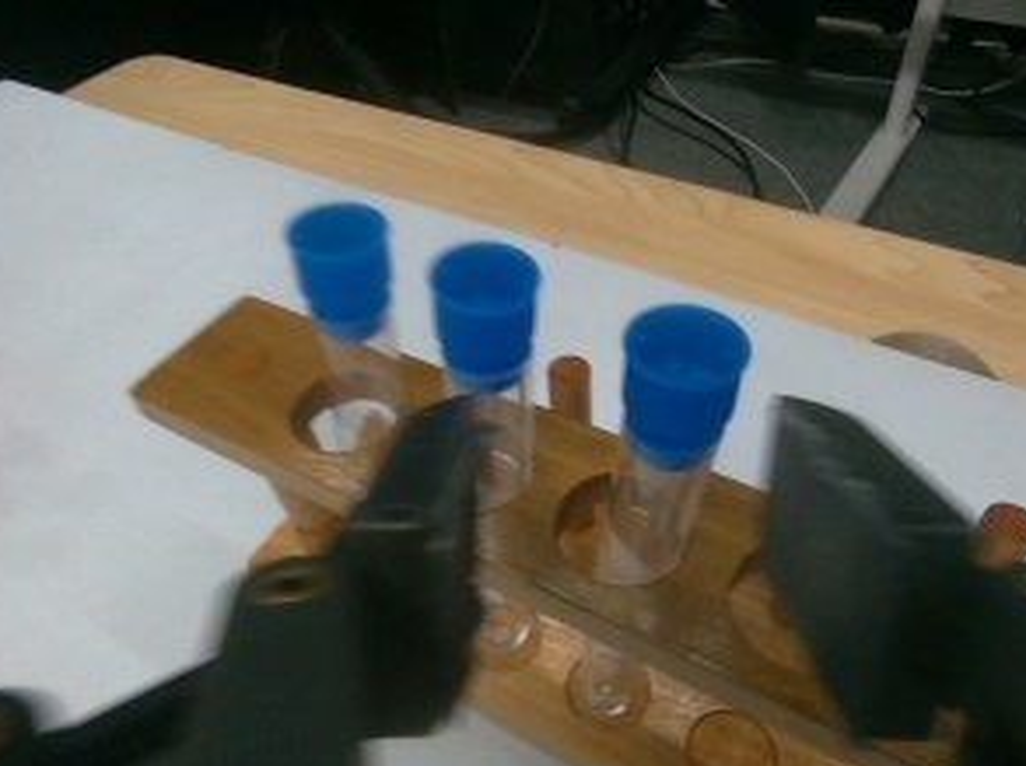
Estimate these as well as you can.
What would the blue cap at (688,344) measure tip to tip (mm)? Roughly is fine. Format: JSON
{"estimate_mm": 21}

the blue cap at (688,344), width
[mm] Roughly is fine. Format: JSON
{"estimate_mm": 14}

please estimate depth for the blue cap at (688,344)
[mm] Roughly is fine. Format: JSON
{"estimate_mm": 99}

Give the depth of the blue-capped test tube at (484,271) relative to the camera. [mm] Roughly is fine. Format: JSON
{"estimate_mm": 112}

